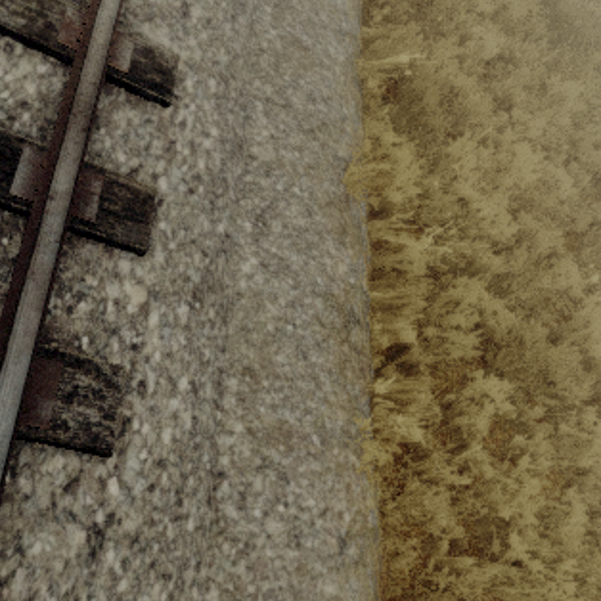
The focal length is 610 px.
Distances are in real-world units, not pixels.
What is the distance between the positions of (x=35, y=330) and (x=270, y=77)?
274 centimetres

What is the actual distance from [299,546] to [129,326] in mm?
1383

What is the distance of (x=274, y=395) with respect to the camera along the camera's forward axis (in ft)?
10.9

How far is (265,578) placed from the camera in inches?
114

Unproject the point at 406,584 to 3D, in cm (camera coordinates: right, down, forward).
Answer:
(66, 181, 402)

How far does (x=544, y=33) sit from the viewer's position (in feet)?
26.7

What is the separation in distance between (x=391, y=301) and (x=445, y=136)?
2.62 metres

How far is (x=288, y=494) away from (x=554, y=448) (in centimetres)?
310

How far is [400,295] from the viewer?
4.37 m

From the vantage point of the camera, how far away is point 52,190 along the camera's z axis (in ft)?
8.48

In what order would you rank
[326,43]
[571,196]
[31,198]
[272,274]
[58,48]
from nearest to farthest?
[31,198], [58,48], [272,274], [326,43], [571,196]

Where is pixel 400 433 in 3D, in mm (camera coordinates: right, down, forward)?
(604, 818, 3853)

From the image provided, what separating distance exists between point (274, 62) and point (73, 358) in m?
2.82

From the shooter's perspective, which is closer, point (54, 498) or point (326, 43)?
point (54, 498)

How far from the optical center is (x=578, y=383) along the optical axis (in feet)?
18.2

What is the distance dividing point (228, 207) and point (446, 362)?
7.18 feet

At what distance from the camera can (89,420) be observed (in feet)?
8.18

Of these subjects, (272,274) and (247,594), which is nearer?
(247,594)

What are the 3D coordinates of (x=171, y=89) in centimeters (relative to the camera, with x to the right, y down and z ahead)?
(-75, -122, 345)

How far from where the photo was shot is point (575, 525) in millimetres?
4652

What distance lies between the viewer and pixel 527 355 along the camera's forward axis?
4.88 m

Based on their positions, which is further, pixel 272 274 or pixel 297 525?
pixel 272 274

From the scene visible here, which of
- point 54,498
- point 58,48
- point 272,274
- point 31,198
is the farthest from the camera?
point 272,274
